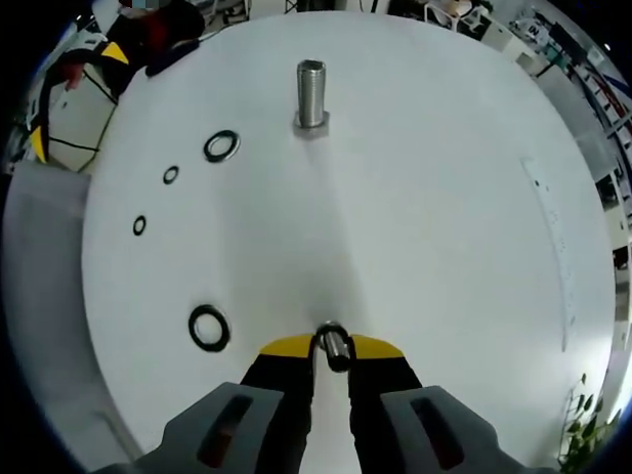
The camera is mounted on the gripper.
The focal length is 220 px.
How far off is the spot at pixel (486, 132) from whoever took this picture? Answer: roughly 0.185 m
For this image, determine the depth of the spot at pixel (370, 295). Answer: roughly 0.139 m
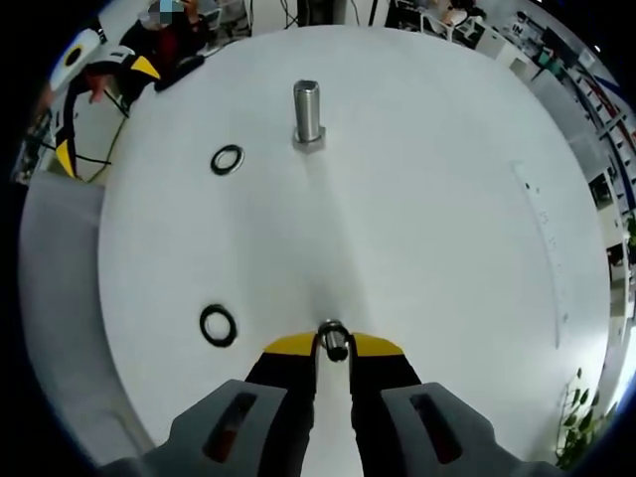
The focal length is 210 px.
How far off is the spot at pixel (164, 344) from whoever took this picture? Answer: roughly 0.134 m
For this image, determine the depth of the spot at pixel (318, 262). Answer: roughly 0.156 m
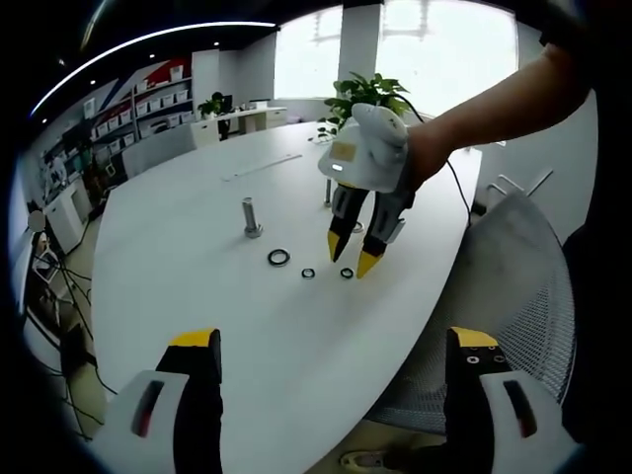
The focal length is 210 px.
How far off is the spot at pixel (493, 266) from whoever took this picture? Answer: roughly 0.264 m
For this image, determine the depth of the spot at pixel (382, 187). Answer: roughly 0.175 m
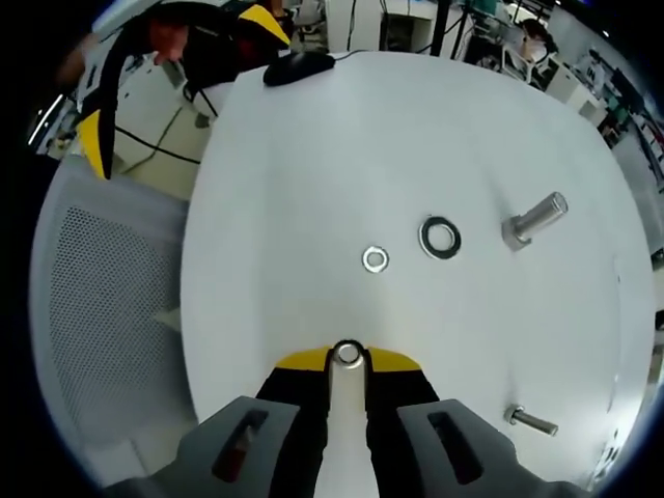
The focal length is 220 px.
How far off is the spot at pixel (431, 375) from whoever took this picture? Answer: roughly 0.126 m
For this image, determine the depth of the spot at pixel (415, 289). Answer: roughly 0.145 m
